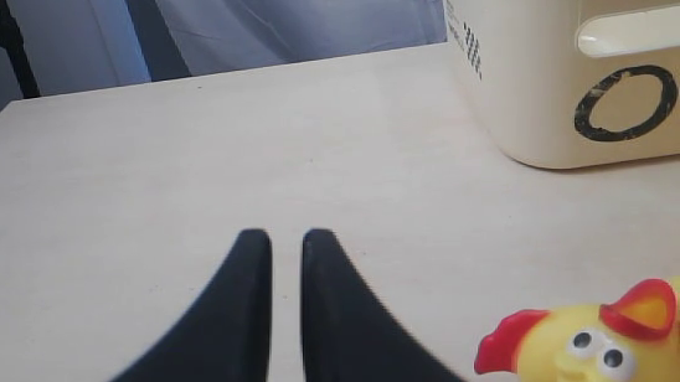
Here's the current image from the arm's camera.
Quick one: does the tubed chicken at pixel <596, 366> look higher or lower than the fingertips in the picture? Lower
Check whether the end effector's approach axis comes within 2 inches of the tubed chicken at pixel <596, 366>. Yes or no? No
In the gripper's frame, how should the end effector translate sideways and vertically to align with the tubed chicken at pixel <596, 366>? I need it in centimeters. Right: 11.6 centimeters and down: 10.0 centimeters
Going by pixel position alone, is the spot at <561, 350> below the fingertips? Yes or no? Yes
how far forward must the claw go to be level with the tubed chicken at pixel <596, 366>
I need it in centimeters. About 8.2 centimeters
